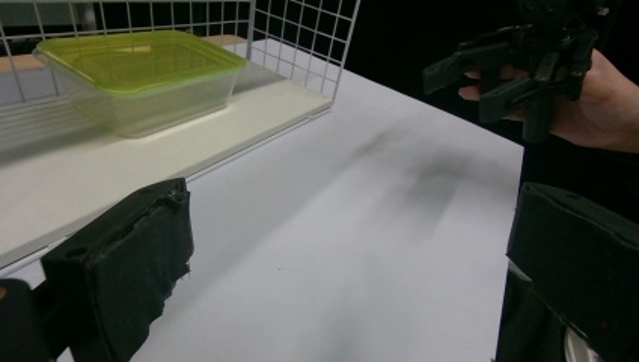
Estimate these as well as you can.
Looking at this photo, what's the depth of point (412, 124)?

It's roughly 0.468 m from the lens.

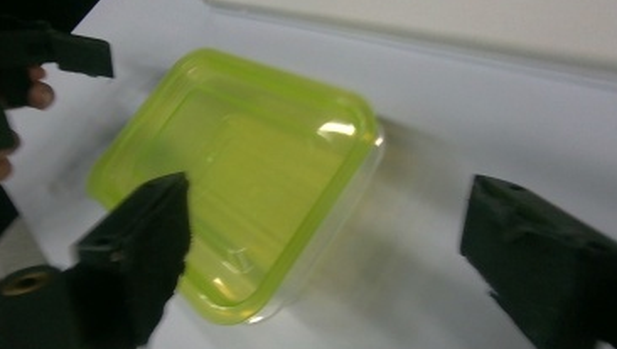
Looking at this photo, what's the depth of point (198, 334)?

It's roughly 0.193 m from the lens.

